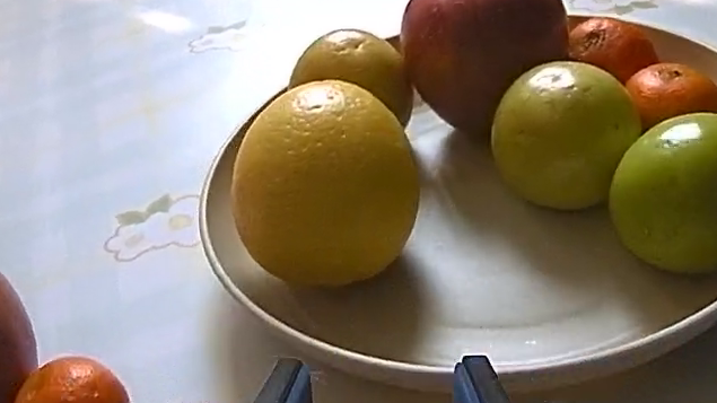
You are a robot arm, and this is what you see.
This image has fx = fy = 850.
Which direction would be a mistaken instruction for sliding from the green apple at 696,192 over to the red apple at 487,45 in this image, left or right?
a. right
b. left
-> a
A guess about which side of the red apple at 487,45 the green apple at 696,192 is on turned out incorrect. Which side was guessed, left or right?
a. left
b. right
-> a
